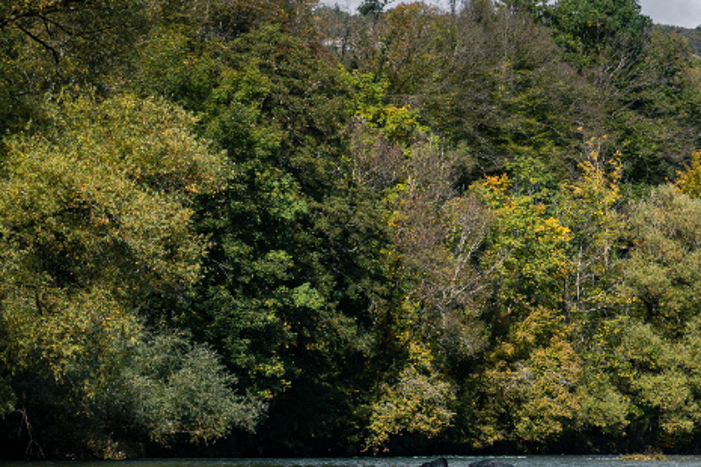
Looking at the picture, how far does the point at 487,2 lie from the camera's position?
70380mm

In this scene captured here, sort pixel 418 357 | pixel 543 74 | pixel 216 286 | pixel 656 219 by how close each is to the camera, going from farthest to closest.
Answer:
pixel 543 74, pixel 656 219, pixel 418 357, pixel 216 286

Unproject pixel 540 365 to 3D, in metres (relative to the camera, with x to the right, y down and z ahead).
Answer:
(6.84, 4.75, 47.82)

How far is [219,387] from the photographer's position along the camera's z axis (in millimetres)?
32702

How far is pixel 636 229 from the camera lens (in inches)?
2060

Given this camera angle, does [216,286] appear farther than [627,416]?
No

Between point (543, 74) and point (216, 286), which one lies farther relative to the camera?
point (543, 74)

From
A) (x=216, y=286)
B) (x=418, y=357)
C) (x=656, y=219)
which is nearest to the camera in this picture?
(x=216, y=286)

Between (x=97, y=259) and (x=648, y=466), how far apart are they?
15791 millimetres

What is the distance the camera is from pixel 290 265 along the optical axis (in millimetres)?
37411

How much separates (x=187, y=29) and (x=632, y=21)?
1683 inches

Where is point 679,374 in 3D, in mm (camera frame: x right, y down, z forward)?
(12392, 5309, 49839)

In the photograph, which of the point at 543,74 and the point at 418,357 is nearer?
the point at 418,357

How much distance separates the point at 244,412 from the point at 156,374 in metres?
2.94

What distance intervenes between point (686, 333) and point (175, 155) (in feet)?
95.5

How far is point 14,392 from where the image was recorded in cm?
2631

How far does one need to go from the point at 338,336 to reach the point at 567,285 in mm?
15016

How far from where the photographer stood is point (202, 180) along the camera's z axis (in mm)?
30204

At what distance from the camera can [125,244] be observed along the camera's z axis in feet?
82.1

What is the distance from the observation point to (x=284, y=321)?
37.9 m

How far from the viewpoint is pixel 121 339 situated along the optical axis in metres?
25.4

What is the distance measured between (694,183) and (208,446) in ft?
113

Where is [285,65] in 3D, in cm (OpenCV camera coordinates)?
(-188, -491, 3976)
